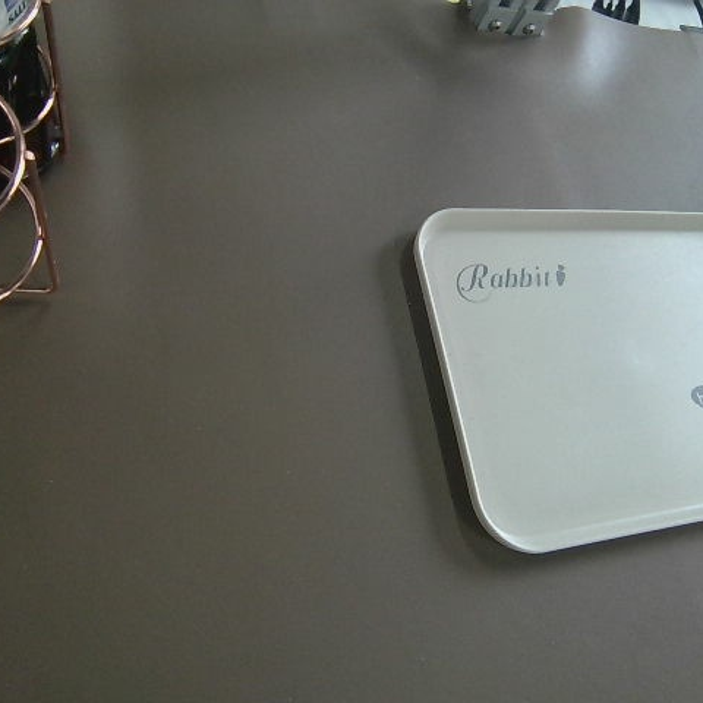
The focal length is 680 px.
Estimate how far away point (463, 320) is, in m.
0.434
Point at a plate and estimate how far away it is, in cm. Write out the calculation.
Location: (636, 388)
Edge pixels: (598, 211), (661, 527)
Apparent span = sqrt((661 - 598)**2 + (527 - 211)**2) = 322 px
True span ~ 22.5 cm
Depth = focal length * true span / apparent span = 680 * 22.5 / 322 = 47.5 cm
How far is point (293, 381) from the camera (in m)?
0.385
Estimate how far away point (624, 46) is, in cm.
59.0
